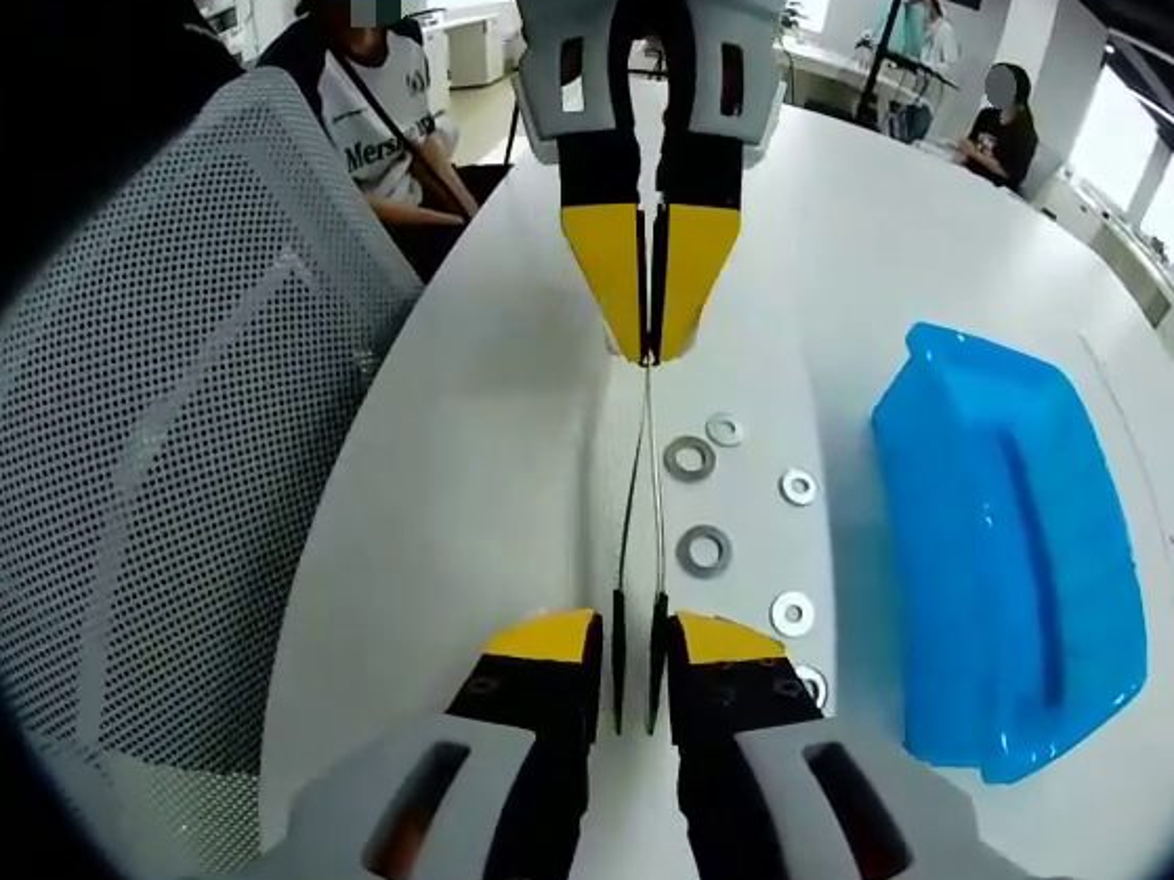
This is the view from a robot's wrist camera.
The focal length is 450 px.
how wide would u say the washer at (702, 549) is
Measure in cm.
1.9 centimetres
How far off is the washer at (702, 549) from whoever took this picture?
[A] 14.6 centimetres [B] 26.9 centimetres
A
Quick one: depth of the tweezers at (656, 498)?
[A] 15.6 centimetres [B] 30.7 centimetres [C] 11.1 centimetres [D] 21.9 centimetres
A
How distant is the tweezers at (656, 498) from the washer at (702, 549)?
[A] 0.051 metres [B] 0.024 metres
B
